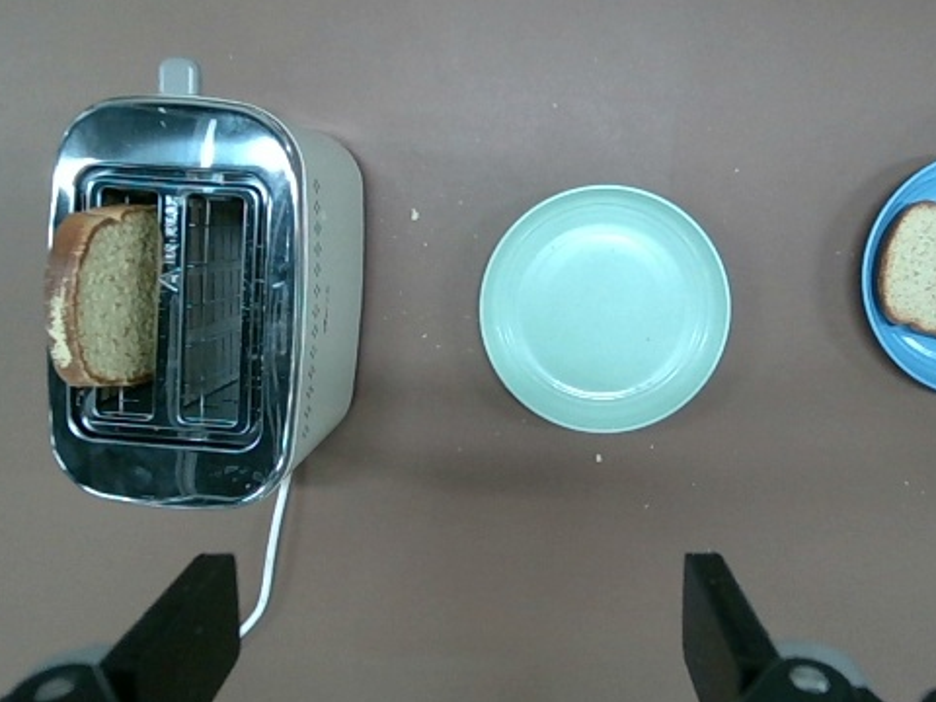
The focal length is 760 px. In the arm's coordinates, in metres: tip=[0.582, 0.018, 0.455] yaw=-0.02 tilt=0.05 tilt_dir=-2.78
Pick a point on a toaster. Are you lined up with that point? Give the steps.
Toaster: pixel (256, 195)
Spot straight below the gripper: (524, 301)
Error right in the image ≈ -0.151 m
Error up in the image ≈ 0.086 m
Image right, in the arm's axes = (cos(yaw), sin(yaw)) = (cos(-0.02), sin(-0.02)) = (1.000, -0.020)
Image up, in the arm's axes = (-sin(yaw), cos(yaw)) = (0.020, 1.000)
Move = error right * image right + error up * image up = -0.151 * (1.000, -0.020) + 0.086 * (0.020, 1.000) = (-0.149, 0.089) m
New position = tip + move = (0.582, 0.018) + (-0.149, 0.089) = (0.433, 0.107) m
Distance to move = sqrt((-0.149)^2 + 0.089^2) = 0.174 m
Lined up (within 0.02 m)? 0.174 >= 0.02, so no
